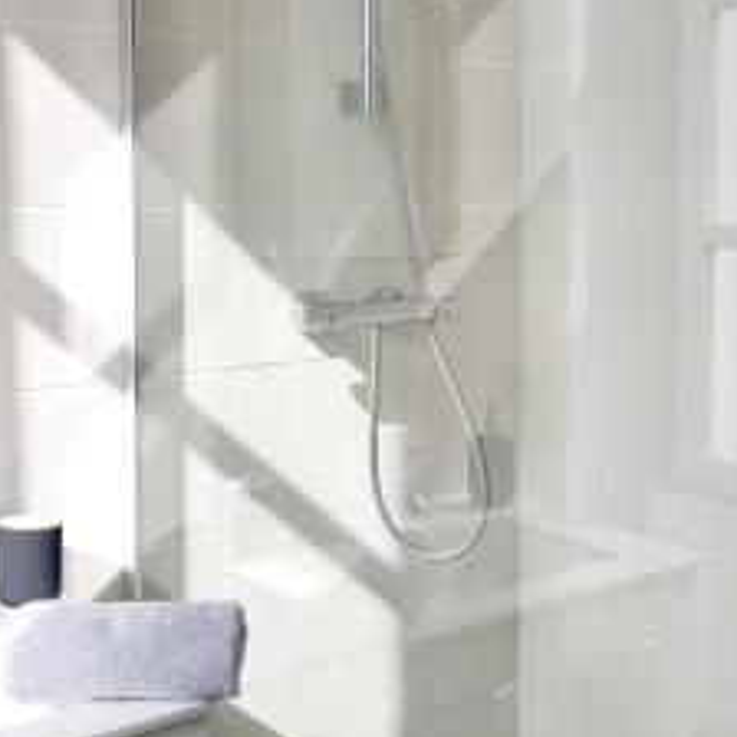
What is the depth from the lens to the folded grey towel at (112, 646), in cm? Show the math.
Edges: (6, 652), (245, 652)
True span across the view ≈ 29.2 cm
Span in the image = 245 − 6 = 239 px
Focal length ≈ 1280 px
Depth = focal length × true span / span in the image = 1280 × 29.2 / 239 = 156.4 cm
